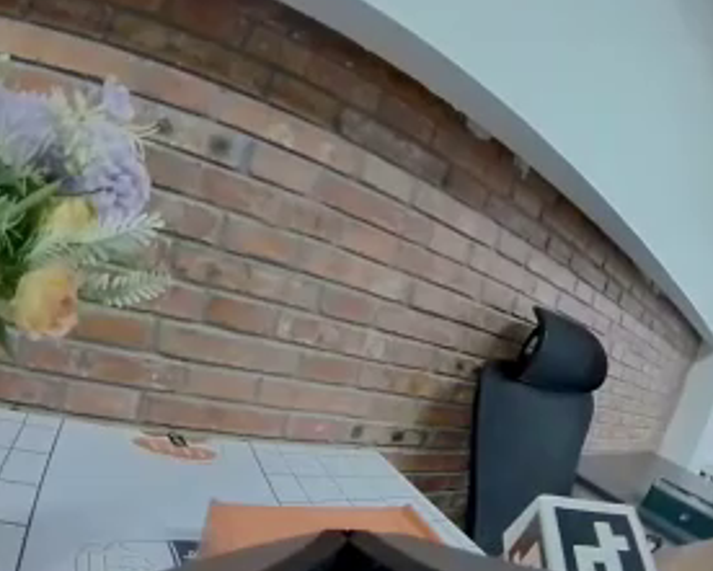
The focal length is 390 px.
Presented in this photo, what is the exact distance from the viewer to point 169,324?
53.7cm

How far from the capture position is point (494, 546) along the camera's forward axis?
0.695 meters

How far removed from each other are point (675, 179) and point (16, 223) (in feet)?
4.686

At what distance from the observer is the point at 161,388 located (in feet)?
1.772

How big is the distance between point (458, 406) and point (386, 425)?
20.1cm

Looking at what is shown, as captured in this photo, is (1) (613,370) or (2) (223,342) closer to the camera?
(2) (223,342)

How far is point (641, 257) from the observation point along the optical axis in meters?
1.016

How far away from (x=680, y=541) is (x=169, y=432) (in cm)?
117.2

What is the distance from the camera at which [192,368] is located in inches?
22.11

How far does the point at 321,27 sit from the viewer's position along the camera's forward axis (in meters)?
0.582

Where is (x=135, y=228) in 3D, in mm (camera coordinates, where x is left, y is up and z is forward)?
(111, 31, 182)

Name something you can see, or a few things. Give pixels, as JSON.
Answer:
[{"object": "box", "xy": [324, 523]}]

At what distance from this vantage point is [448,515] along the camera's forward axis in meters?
0.914

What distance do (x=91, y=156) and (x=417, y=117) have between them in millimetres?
612

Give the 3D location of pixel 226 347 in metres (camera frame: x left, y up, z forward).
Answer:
(0.204, -0.095, 0.584)

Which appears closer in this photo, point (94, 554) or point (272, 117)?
point (94, 554)

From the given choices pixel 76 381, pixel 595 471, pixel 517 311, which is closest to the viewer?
pixel 76 381

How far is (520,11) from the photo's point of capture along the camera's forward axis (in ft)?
1.965
